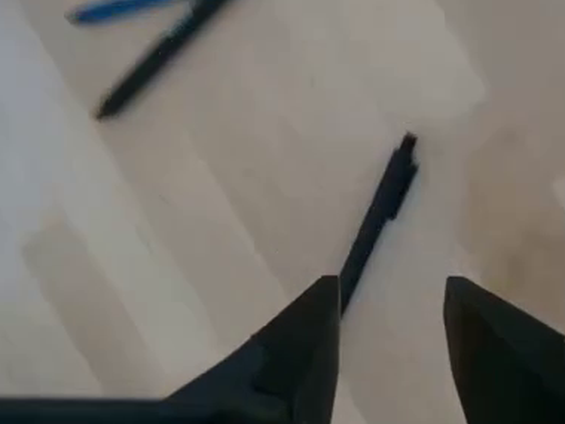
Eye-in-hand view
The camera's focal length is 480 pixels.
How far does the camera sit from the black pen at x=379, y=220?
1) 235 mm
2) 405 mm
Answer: 1)
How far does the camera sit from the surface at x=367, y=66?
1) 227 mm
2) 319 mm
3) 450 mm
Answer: 1)
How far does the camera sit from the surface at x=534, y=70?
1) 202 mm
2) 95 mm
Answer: 1)
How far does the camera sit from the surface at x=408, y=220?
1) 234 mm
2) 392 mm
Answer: 1)
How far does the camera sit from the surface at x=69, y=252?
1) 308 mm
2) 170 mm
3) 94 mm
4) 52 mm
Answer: 1)
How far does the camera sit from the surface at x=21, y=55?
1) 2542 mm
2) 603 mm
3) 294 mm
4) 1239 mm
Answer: 3)
